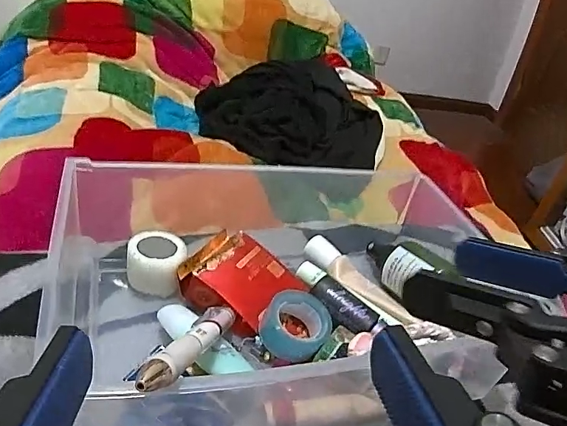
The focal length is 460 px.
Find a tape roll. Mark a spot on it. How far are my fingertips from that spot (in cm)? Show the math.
Where the fingertips would meet: at (232, 332), depth: about 13.1 cm
Tape roll: at (156, 255), depth: about 28.0 cm
Forward = object depth - fingertip depth = 28.0 - 13.1 = 14.9 cm
Right of the fingertips: about -4.8 cm
Down from the fingertips: about -0.9 cm
Straight-line distance = sqrt(forward^2 + right^2 + down^2) = sqrt(14.9^2 + (-4.8)^2 + (-0.9)^2) = 15.7 cm
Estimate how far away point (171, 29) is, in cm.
79.4
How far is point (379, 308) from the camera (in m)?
0.276
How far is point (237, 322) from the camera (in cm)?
25.7
